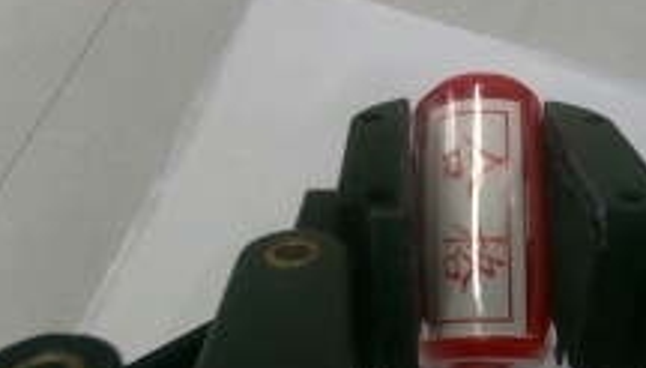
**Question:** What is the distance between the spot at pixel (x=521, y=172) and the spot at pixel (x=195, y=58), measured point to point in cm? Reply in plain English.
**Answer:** Around 8.9 centimeters, point to point.

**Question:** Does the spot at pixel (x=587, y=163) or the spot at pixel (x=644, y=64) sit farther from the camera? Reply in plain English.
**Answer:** Probably the spot at pixel (x=644, y=64).

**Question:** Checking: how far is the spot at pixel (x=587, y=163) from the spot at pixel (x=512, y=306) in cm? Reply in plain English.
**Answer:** ~2.3 centimeters

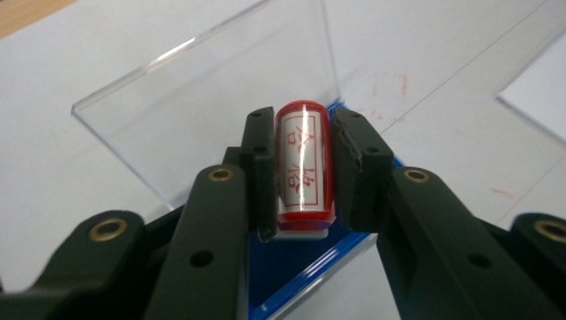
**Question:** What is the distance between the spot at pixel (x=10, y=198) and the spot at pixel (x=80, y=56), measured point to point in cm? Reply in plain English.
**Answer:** Around 13.1 centimeters, point to point.

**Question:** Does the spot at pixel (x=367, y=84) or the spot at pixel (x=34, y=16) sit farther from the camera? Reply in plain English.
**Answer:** Probably the spot at pixel (x=34, y=16).

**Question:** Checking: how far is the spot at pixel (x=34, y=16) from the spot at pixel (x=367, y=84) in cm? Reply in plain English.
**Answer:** ~32.5 centimeters

